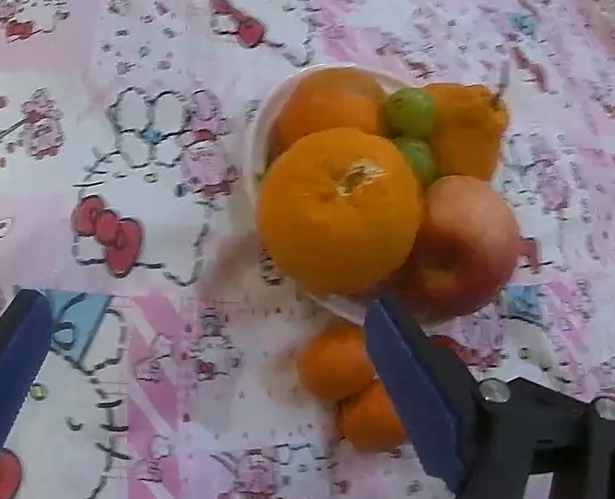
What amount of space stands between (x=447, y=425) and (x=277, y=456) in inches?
6.92

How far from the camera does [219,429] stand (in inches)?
8.86

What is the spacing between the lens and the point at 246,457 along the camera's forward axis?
22.5cm

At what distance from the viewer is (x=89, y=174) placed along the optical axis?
9.45 inches

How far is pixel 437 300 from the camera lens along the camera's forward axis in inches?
9.50

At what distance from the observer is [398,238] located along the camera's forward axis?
20.4cm

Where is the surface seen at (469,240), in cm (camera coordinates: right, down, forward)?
(8.4, -0.2, 22.3)

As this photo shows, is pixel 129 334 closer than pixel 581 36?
Yes

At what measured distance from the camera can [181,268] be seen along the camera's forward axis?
0.777 feet

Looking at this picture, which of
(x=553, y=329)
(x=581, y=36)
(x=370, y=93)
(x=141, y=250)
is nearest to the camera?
(x=141, y=250)

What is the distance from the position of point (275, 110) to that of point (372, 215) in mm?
124

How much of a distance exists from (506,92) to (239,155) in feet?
0.99

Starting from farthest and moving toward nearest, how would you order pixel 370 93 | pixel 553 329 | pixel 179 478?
pixel 553 329
pixel 370 93
pixel 179 478

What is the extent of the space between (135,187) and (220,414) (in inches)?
5.43

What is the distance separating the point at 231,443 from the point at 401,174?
0.531 feet

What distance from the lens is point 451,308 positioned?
9.57 inches

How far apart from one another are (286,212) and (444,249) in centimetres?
8.8

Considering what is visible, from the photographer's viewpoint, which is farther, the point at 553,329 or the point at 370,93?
the point at 553,329

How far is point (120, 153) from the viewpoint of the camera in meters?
0.25

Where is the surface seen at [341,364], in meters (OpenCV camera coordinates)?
(0.019, 0.059, 0.224)

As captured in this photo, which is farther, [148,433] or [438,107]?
[438,107]

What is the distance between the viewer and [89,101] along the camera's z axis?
0.834ft

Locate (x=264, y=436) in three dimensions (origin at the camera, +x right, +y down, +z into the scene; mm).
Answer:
(-19, 104, 232)
